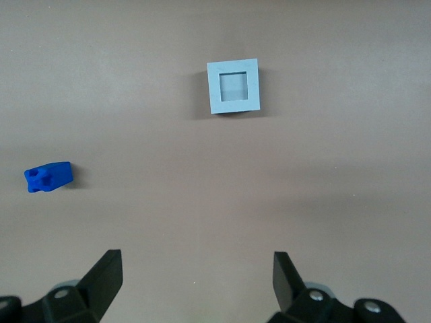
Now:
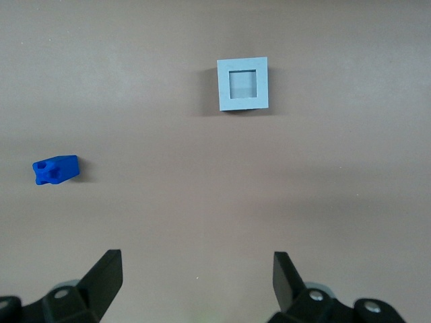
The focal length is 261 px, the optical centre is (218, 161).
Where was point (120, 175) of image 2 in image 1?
[114, 180]
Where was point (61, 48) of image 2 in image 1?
[51, 54]
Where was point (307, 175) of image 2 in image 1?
[302, 176]
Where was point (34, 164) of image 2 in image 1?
[25, 172]
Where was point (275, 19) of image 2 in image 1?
[265, 20]
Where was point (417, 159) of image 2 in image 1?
[413, 157]
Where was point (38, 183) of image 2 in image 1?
[30, 191]
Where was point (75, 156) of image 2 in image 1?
[68, 162]
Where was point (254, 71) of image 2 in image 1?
[245, 73]
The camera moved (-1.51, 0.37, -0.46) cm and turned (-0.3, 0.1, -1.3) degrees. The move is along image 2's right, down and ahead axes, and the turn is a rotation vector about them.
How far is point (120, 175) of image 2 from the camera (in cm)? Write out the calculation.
In image 1: (114, 180)
Lens distortion: small
With the camera's turn undone = (114, 180) rotated by (0.3, -0.1, 1.3) degrees = (113, 176)
Disparity in x = 113 − 120 = -7 px, too small to triangulate
Estimated depth ≈ 58.5 cm
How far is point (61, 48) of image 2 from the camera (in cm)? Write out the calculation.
In image 1: (51, 54)
Lens distortion: small
With the camera's turn undone = (51, 54) rotated by (0.3, -0.1, 1.3) degrees = (52, 48)
Disparity in x = 52 − 61 = -9 px, too small to triangulate
Estimated depth ≈ 53.7 cm
